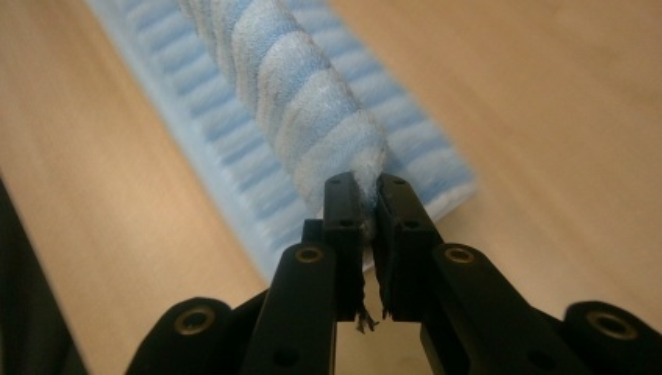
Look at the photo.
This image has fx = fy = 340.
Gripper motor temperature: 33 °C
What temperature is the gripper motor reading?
33 °C
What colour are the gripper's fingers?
Black
Between the layer beneath located at (227, 157) and the surface at (476, 27), which is nearer the lens? Reply in plain English.
The layer beneath located at (227, 157) is the nearer one.
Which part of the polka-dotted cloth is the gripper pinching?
The cloth is striped rather than polka-dotted, and the gripper is pinching the end of its raised fold.
Who's farther from the camera here, the surface at (46, 182) or the surface at (500, 49)? Reply in plain English.
The surface at (500, 49) is more distant.
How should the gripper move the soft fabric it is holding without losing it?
Keep a firm pinch on the fold and lift slowly so the fabric doesn't slip out.
